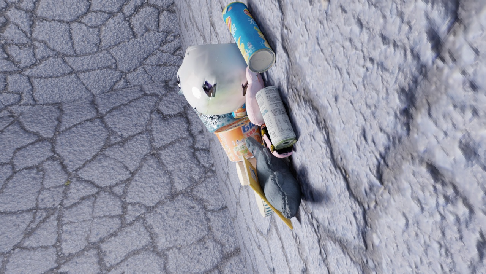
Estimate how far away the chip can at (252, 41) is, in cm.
87.2
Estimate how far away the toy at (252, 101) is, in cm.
93.2
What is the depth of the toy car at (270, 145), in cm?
89.4
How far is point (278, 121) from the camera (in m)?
0.811
